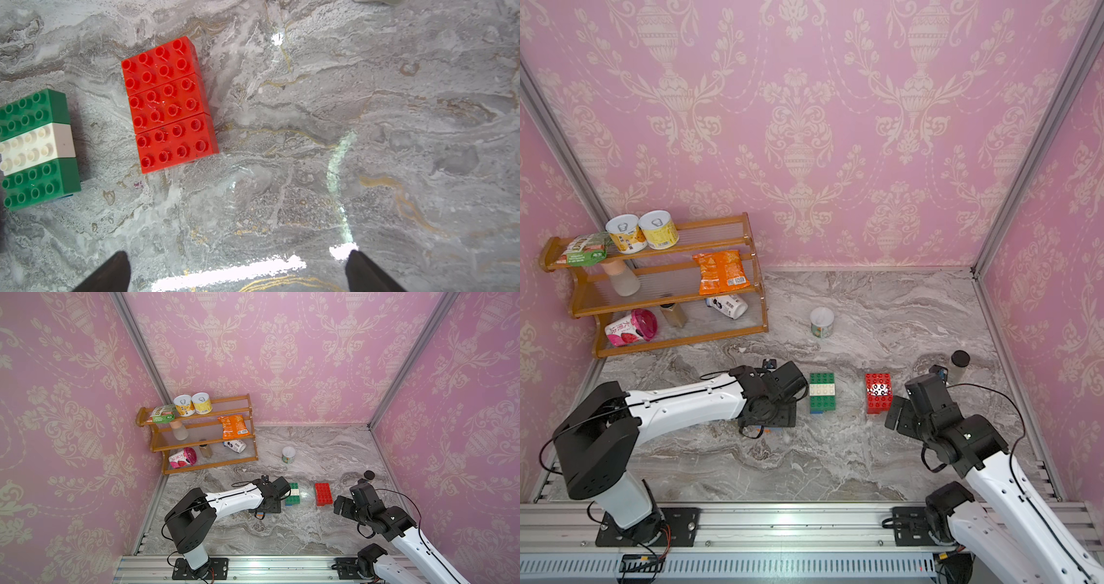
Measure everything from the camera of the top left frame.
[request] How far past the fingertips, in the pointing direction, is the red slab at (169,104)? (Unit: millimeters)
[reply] That'd be 117 millimeters.
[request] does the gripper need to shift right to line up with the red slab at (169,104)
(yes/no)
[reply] no
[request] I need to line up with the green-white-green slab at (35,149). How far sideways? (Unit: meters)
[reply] About 0.190 meters left.
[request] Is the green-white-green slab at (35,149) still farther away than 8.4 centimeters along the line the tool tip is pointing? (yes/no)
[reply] yes
